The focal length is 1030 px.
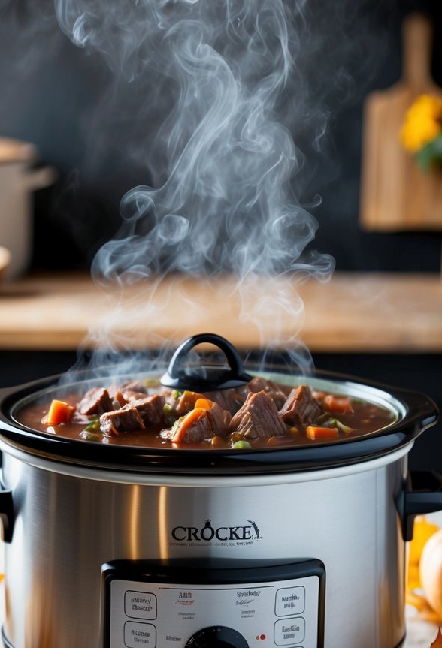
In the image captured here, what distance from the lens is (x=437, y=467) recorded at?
2.73m

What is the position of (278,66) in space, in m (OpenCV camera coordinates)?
(0.17, -0.78, 3.17)

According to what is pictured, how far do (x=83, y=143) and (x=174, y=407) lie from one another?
7.72 ft

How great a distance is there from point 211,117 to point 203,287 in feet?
1.83

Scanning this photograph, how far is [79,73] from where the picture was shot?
127 inches

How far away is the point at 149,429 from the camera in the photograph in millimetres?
1029

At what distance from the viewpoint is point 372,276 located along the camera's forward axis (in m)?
3.32

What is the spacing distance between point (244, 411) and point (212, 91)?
2485mm

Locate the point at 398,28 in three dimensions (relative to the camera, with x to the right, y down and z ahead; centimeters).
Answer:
(54, -91, 321)

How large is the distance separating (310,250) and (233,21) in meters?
0.75

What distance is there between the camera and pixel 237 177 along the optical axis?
3.13 m

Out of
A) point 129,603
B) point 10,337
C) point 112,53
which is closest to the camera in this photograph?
point 129,603

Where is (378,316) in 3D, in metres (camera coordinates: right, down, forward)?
(0.41, -0.02, 2.71)

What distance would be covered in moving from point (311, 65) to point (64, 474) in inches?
97.0

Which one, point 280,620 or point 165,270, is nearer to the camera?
point 280,620

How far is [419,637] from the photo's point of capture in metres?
1.11

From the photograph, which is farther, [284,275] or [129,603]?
[284,275]

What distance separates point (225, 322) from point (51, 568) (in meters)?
1.72

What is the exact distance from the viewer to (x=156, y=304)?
288 cm

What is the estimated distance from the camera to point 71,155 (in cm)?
328

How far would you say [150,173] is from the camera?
330 cm

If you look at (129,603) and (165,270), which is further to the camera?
(165,270)

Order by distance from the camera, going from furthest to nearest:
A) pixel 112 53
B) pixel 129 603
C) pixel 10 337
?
1. pixel 112 53
2. pixel 10 337
3. pixel 129 603
